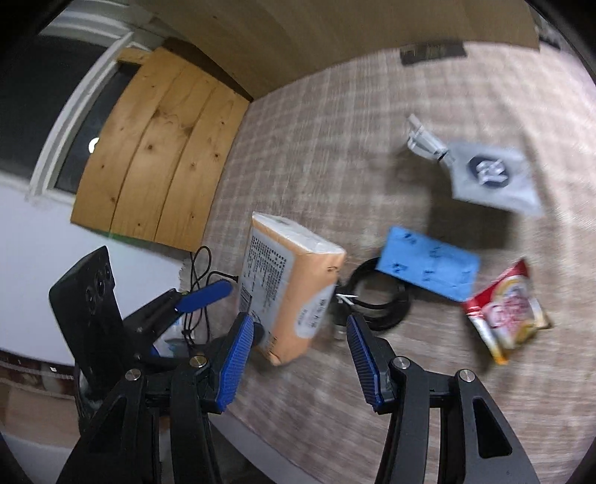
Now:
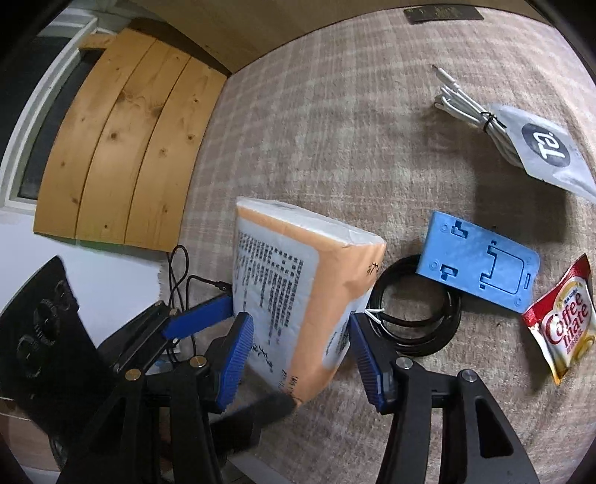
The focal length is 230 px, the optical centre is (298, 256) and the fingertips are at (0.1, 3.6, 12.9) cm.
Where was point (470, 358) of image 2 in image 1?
[421, 336]
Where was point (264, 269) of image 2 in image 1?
[266, 262]
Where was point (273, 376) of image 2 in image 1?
[263, 336]
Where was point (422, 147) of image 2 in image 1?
[393, 179]
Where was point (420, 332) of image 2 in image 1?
[381, 313]
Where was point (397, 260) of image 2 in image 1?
[365, 261]
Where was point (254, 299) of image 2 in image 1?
[259, 281]
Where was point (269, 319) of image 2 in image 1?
[265, 295]
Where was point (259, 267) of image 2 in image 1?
[263, 261]
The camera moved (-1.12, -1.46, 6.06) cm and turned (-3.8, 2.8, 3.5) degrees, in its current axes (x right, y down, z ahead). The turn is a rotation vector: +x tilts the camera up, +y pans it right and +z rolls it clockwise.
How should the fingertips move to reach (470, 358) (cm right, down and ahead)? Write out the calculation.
Same point in image 1: (421, 336)
Lens distortion: too large to triangulate
Estimated depth ≈ 9.7 cm
Right of the camera ≈ 10.1 cm
Down from the camera ≈ 6.0 cm
Offset = (right, down, depth) − fingertips = (10.1, 6.0, 9.7) − (0.1, 3.6, 12.9) = (10.0, 2.4, -3.2) cm
Between the fingers? no
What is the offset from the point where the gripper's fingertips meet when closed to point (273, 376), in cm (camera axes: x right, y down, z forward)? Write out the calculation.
Same point in image 1: (263, 336)
Lens distortion: too large to triangulate
Estimated depth ≈ 11.5 cm
Right of the camera ≈ -1.4 cm
Down from the camera ≈ 6.7 cm
Offset = (right, down, depth) − fingertips = (-1.4, 6.7, 11.5) − (0.1, 3.6, 12.9) = (-1.5, 3.1, -1.4) cm
Between the fingers? no
